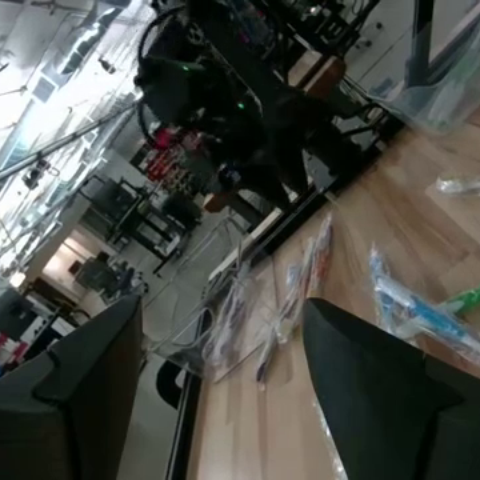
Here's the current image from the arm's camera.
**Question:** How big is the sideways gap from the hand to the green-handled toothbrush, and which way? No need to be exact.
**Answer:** 205 mm right

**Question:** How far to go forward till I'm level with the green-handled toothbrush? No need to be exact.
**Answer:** Approx. 207 mm

